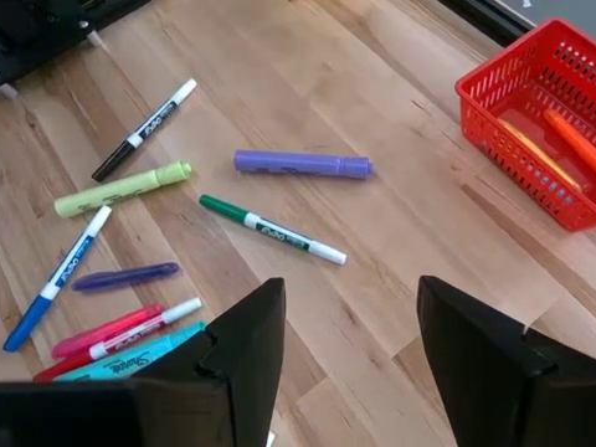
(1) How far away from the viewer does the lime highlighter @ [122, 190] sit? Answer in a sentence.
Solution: The camera sees the lime highlighter @ [122, 190] at a depth of 36.5 cm.
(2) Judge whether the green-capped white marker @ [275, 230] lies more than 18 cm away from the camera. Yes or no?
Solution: Yes.
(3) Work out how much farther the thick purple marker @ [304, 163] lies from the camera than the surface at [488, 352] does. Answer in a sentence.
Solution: Depth-wise, the thick purple marker @ [304, 163] exceeds the surface at [488, 352] by 27.8 cm.
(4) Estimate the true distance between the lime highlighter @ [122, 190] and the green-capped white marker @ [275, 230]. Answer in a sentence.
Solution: A string stretched from the lime highlighter @ [122, 190] to the green-capped white marker @ [275, 230] would measure 14.6 cm.
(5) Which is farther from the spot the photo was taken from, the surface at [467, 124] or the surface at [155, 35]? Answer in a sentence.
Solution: Looking at the surface at [467, 124] and the surface at [155, 35], the one further back is the surface at [155, 35].
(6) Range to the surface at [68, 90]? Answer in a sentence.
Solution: From the viewpoint of this photo, the surface at [68, 90] is 44.1 cm away.
